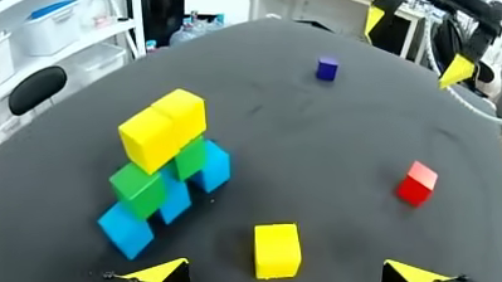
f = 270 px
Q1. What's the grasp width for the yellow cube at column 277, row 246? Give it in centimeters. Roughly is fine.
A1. Roughly 3 cm.

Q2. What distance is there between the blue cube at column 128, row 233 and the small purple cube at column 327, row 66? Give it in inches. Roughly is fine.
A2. About 15 in.

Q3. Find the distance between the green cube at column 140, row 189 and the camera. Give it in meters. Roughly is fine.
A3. I'd estimate 0.16 m.

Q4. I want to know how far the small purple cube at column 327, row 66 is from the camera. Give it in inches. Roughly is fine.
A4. Roughly 16 in from the viewpoint.

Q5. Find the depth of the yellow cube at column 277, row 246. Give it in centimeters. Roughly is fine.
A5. The depth is 18 cm.

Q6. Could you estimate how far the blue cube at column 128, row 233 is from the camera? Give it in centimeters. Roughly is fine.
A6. It's roughly 17 cm from the lens.

